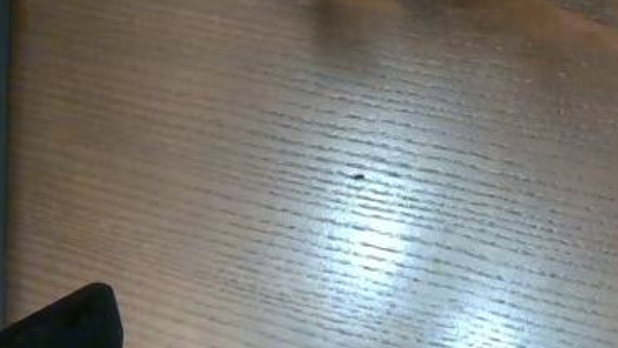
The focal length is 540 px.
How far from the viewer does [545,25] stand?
151 millimetres

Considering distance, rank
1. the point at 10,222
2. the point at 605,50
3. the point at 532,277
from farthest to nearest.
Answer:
the point at 10,222 → the point at 532,277 → the point at 605,50

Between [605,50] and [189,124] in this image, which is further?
[189,124]

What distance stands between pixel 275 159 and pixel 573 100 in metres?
0.098

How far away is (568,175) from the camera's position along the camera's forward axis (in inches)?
6.45

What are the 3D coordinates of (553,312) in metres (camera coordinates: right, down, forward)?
(0.083, 0.047, 0.180)

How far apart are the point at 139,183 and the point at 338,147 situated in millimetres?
75

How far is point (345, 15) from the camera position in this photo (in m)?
0.166

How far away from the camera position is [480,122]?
6.52 inches

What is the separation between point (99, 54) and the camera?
191 millimetres

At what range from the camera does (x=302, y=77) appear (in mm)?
176

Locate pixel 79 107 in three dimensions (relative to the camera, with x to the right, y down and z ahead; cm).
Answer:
(-8.0, -2.4, 20.0)

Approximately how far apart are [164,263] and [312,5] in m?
0.111

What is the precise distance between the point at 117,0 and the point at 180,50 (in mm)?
27

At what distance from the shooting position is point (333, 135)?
179 millimetres

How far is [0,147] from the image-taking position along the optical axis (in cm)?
20.7

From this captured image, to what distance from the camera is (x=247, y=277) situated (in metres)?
0.205

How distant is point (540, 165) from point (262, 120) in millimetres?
92

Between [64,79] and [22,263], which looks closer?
[64,79]

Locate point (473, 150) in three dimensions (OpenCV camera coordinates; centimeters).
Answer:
(5.3, -0.7, 16.9)

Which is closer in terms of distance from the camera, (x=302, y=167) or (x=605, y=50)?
(x=605, y=50)

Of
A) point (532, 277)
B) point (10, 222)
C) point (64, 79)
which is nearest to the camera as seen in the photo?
point (532, 277)

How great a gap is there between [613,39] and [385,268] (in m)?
0.105
